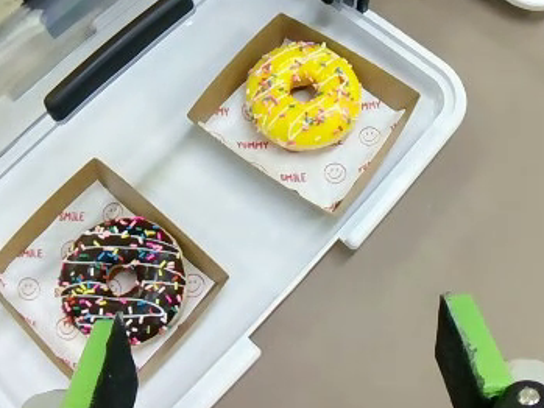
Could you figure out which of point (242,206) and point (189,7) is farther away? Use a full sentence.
Ranking point (242,206) and point (189,7) by depth, the farther comes out as point (242,206).
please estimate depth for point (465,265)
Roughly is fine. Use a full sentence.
The z-distance from the camera to point (465,265) is 431 mm.
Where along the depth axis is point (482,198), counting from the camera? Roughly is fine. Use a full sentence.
The camera is separated from point (482,198) by 450 mm.
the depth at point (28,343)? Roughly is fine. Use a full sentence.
In this image, the depth of point (28,343) is roughly 394 mm.
